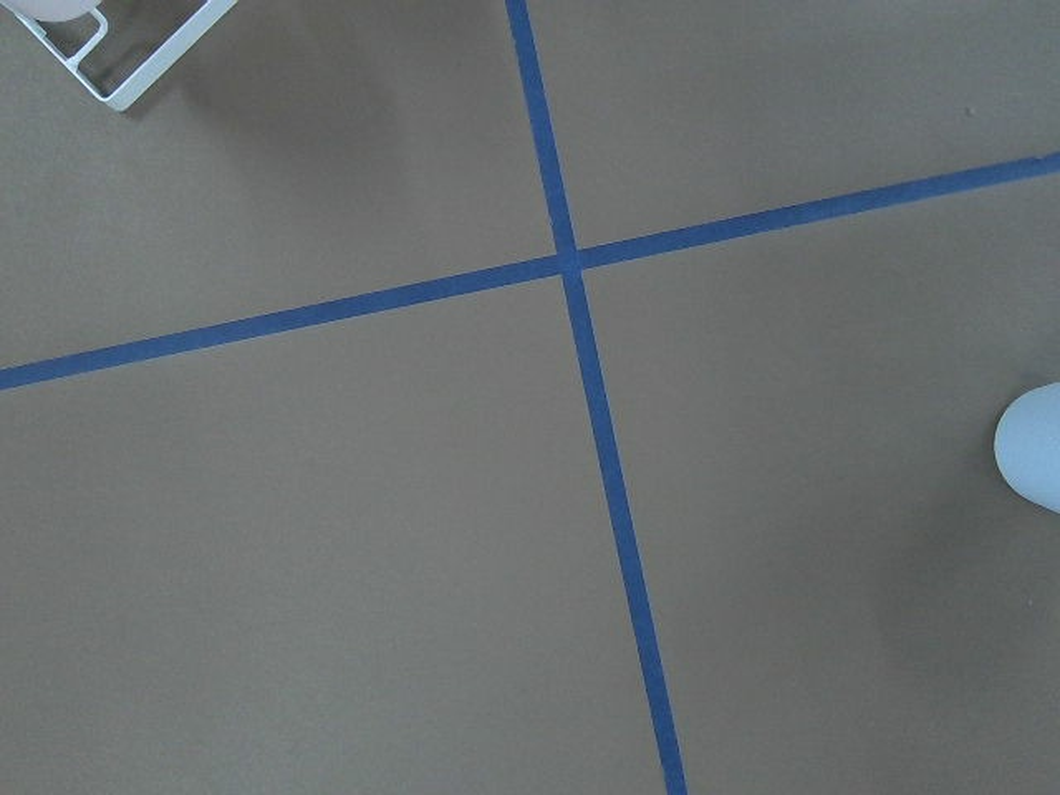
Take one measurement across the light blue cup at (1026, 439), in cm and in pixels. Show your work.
True span ~ 5.0 cm
Endpoints: (1026, 393), (1026, 499)
Span in pixels = 499 - 393 = 106 px
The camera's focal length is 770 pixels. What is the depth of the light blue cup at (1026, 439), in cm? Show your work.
Distance = focal length * true span / span in pixels = 770 * 5.0 / 106 = 36.3 cm
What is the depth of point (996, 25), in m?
0.373
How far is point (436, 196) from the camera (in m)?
0.379
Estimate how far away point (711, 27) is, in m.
0.376
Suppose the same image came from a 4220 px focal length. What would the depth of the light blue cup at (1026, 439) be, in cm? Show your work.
Distance = focal length * true span / span in pixels = 4220 * 5.0 / 106 = 199.1 cm
